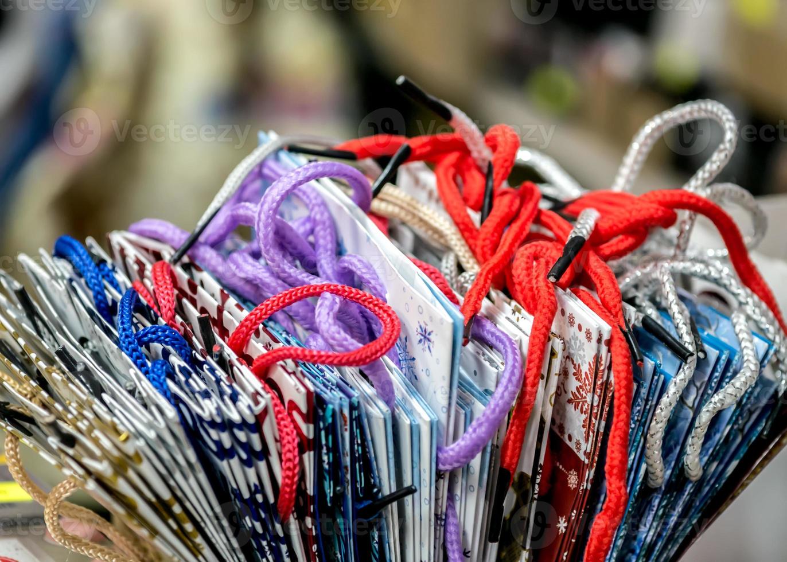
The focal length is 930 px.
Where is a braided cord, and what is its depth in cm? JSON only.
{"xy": [310, 356], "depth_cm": 21.8}
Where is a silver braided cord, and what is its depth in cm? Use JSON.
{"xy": [673, 385], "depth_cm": 23.4}
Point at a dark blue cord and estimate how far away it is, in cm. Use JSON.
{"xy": [146, 338], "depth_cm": 22.6}
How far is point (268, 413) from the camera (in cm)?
21.5
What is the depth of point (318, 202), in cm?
26.4
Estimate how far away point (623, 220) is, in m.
0.259
